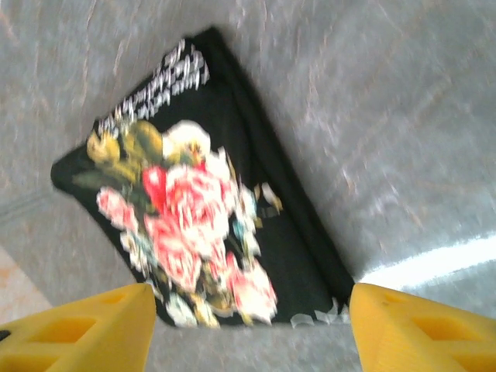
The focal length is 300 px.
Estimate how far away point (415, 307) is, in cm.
7.3
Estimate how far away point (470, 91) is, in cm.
15.2
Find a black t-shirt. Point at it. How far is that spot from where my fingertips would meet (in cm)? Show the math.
Where the fingertips would meet: at (252, 297), depth ≈ 9.3 cm
Black t-shirt: at (184, 177), depth ≈ 24.1 cm
Ahead = object depth − fingertip depth = 24.1 − 9.3 = 14.8 cm
Right of the fingertips ≈ -5.3 cm
Down from the fingertips ≈ -4.0 cm
Straight-line distance = √(ahead² + right² + down²) = √(14.8² + (-5.3)² + (-4.0)²) = 16.2 cm
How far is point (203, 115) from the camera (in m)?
0.204
